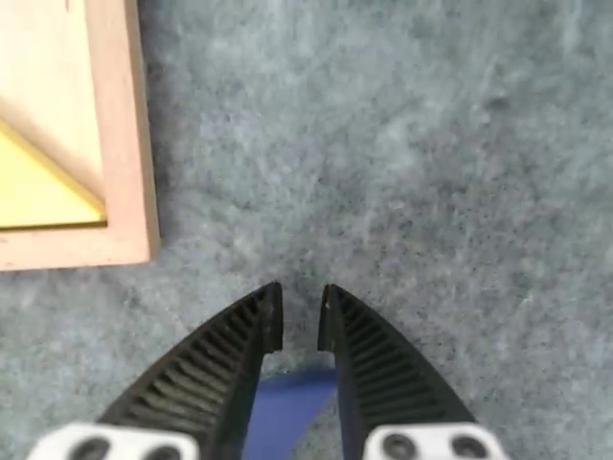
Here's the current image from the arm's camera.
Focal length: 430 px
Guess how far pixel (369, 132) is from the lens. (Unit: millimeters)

122

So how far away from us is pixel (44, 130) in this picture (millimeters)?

113

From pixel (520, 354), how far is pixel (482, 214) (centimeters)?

4.7

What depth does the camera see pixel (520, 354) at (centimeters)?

13.7

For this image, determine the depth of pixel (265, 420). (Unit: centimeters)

12.4

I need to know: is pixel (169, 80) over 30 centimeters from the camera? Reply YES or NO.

NO

